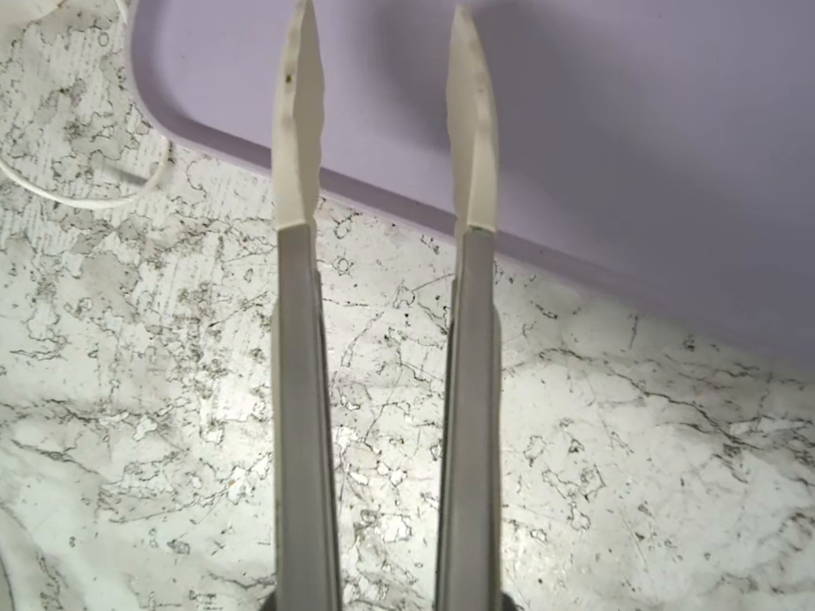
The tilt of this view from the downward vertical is 11°.
